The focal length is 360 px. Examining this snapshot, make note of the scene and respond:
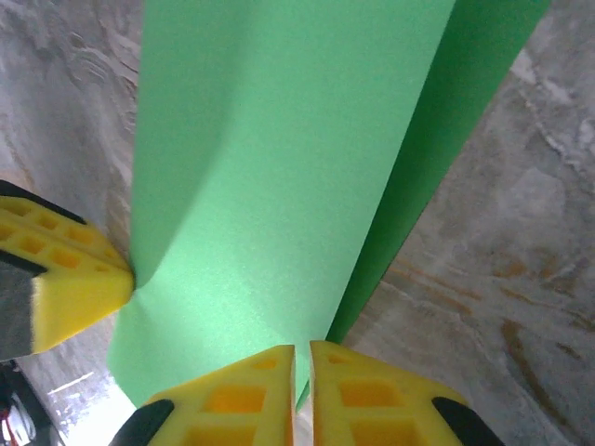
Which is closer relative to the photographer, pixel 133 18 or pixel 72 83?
pixel 133 18

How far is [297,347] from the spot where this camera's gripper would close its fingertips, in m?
0.009

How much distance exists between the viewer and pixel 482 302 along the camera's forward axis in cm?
7.2

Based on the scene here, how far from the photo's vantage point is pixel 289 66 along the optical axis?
85 millimetres

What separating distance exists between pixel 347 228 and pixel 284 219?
0.063ft

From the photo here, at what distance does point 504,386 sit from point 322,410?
1.55 inches

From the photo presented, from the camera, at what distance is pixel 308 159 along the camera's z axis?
0.282 ft

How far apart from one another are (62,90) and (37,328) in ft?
0.364

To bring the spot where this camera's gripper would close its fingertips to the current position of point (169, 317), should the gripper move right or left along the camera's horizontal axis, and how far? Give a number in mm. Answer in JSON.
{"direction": "left", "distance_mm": 53}

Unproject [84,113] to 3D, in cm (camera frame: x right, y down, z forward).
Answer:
(-9.7, -5.0, 16.3)

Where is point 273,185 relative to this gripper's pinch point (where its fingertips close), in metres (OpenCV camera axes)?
(-0.008, -0.045, 0.002)

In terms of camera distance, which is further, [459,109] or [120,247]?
[120,247]

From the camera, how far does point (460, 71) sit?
6.4 cm

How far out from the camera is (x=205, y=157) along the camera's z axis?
11.3cm

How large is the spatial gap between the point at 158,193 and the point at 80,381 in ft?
0.557

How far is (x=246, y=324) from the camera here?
0.114 metres

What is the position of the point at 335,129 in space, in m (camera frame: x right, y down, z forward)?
(0.008, -0.021, 0.080)

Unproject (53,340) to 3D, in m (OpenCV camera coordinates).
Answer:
(-0.093, 0.045, 0.136)

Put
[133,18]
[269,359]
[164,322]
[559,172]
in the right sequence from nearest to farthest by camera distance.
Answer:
1. [559,172]
2. [269,359]
3. [133,18]
4. [164,322]

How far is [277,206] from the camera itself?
0.315ft

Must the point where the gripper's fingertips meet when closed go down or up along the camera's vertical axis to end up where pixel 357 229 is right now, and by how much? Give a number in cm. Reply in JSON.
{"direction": "up", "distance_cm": 3.4}

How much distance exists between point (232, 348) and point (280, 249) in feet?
0.151

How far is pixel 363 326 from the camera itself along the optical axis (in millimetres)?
90

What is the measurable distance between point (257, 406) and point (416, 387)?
32 mm

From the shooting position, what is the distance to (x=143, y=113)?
0.433 feet

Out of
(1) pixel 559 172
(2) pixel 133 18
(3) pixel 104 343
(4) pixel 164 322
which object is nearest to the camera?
(1) pixel 559 172
